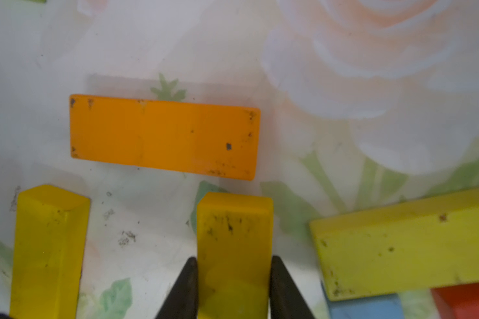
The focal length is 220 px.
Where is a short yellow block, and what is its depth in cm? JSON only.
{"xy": [233, 233], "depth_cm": 8.3}
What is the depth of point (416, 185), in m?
0.097
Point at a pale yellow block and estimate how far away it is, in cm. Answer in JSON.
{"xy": [432, 233], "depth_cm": 8.4}
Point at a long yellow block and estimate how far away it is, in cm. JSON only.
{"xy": [48, 250], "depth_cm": 11.1}
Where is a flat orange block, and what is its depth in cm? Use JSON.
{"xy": [164, 136], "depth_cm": 9.5}
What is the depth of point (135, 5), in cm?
10.3
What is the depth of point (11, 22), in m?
0.114
